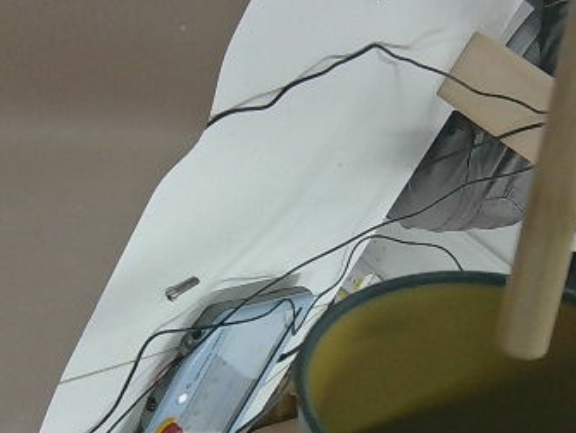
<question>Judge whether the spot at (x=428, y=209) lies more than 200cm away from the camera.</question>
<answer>no</answer>
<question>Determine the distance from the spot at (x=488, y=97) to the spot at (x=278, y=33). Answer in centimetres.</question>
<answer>40.5</answer>
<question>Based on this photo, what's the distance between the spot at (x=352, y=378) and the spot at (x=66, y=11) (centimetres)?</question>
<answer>26.0</answer>
